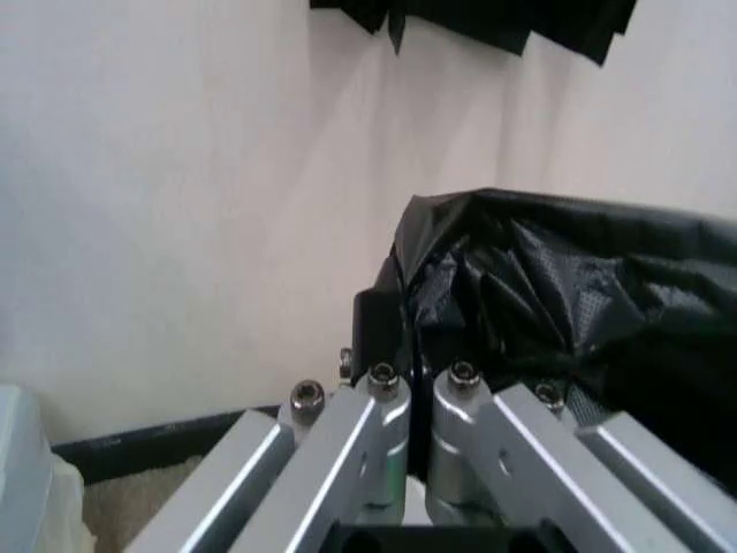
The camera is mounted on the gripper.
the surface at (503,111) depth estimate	0.401 meters
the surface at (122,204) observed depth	0.342 meters
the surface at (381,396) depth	0.088 meters
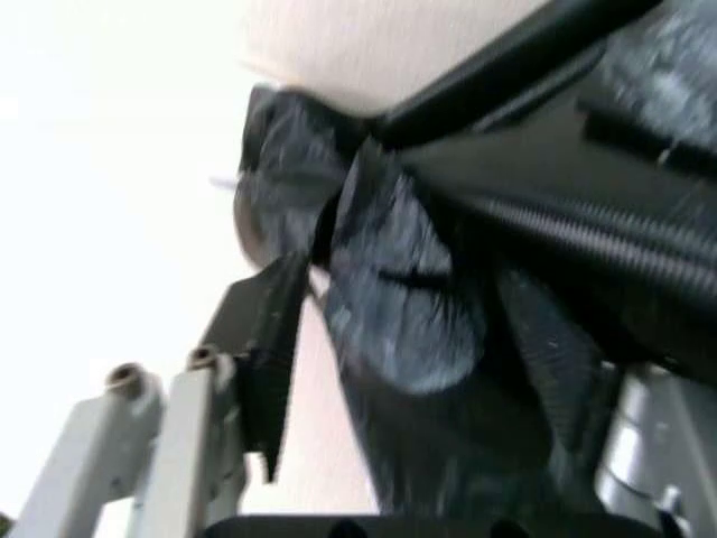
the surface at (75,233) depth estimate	0.248 meters
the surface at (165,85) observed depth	0.196 meters
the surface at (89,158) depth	0.224 meters
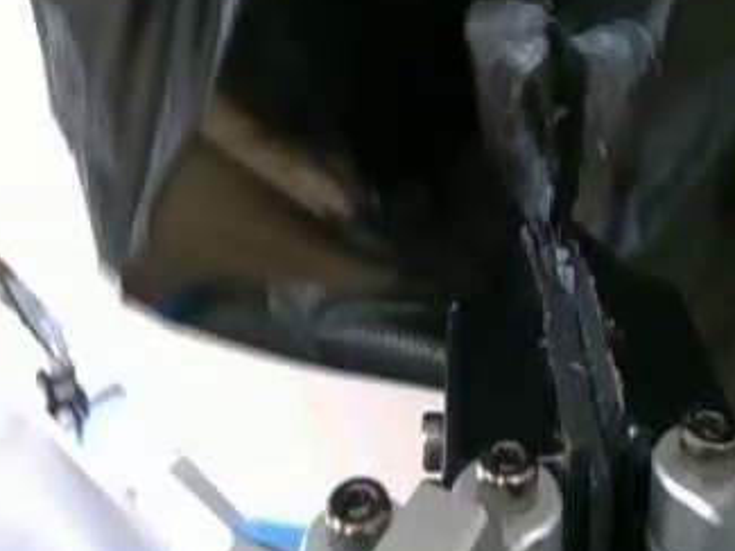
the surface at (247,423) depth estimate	0.626 meters
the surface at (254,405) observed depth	0.605 meters
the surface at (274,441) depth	0.622 meters
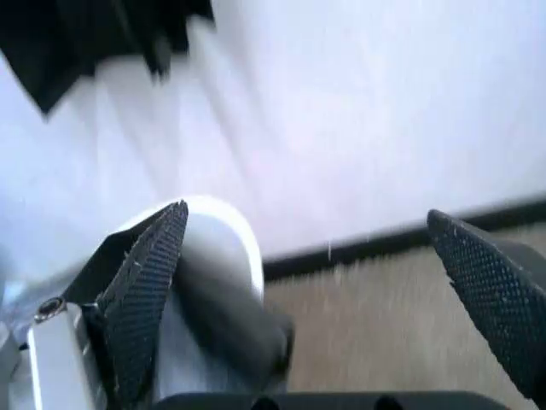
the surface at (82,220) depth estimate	0.533 meters
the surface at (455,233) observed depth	0.100 meters
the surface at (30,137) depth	0.448 meters
